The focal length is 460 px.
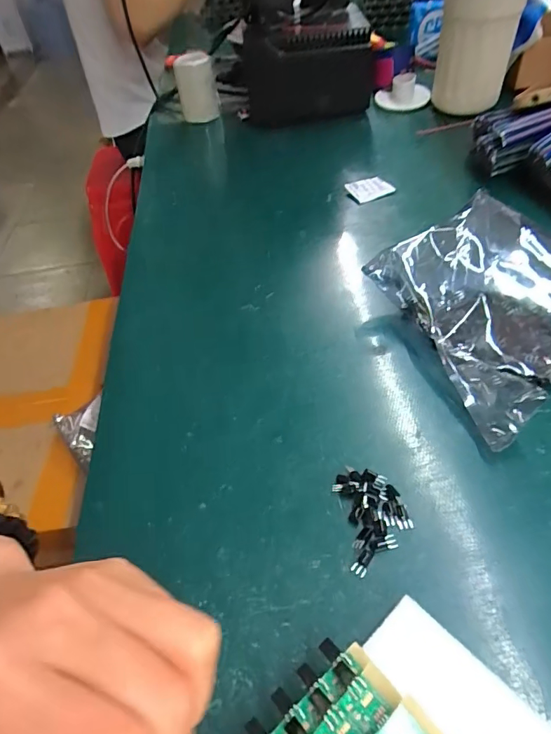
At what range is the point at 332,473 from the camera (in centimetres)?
24.6

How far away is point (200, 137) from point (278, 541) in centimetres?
53.9

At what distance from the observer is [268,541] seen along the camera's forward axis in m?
0.23

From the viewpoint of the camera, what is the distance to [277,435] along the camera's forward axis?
266mm

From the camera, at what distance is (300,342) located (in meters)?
0.32

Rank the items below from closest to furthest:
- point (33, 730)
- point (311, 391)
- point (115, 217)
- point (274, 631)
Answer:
point (33, 730), point (274, 631), point (311, 391), point (115, 217)

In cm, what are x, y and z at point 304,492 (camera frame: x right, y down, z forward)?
(1.5, 6.5, 24.1)

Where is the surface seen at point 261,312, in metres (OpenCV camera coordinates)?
(-0.011, -0.041, 0.345)

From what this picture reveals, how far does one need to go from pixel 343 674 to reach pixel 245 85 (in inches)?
25.83

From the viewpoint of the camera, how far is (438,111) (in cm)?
56.8

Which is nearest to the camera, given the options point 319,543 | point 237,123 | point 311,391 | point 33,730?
point 33,730

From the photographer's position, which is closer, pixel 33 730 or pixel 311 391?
pixel 33 730

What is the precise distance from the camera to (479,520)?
225 mm

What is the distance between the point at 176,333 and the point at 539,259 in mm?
254

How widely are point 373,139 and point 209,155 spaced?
232mm

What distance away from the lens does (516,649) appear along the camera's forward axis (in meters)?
0.19

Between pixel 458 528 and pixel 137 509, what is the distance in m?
0.16

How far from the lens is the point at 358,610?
20.0cm

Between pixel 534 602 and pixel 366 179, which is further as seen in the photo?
pixel 366 179

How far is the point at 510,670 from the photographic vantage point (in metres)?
0.18

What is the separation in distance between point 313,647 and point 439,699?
0.164 feet

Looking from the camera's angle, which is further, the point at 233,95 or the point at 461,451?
the point at 233,95

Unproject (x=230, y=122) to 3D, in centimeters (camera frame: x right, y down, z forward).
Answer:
(-5.6, -30.2, 57.3)
